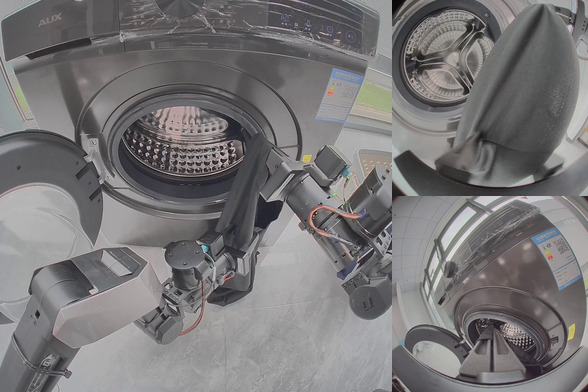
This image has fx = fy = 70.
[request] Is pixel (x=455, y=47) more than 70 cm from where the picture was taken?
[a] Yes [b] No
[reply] b
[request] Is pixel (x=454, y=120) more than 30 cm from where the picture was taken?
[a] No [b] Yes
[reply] a
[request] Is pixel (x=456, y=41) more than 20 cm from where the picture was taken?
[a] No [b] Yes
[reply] b
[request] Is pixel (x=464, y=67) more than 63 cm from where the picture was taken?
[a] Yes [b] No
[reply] b
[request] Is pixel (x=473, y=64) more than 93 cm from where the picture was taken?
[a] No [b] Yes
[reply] a
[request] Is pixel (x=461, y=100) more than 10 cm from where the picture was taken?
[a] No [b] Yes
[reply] b
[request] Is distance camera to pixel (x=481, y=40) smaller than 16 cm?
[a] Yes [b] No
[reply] b
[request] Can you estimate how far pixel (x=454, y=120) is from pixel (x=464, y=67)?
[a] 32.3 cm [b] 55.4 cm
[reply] a
